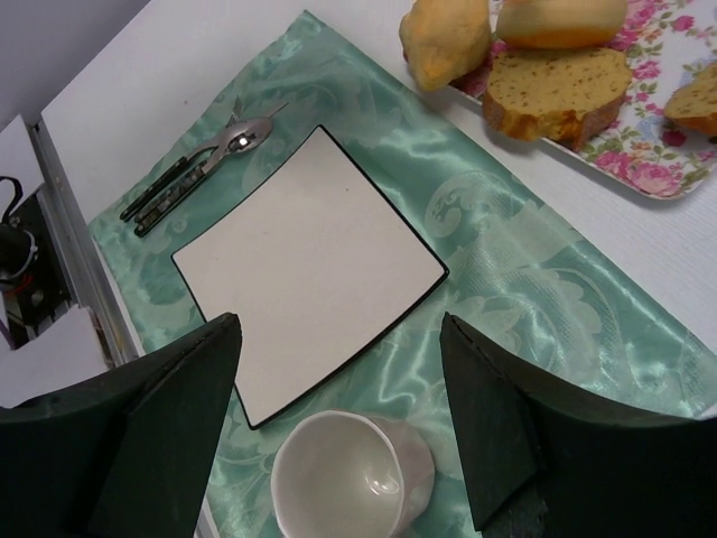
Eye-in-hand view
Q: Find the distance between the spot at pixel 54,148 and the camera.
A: I'd say 26.2 in.
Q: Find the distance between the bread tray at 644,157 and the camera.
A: I'd say 13.4 in.
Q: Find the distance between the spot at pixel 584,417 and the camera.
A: I'd say 2.6 in.
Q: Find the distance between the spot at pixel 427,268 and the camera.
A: I'd say 14.3 in.
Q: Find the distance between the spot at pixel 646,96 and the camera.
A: I'd say 13.9 in.
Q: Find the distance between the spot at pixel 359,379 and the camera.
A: I'd say 14.4 in.
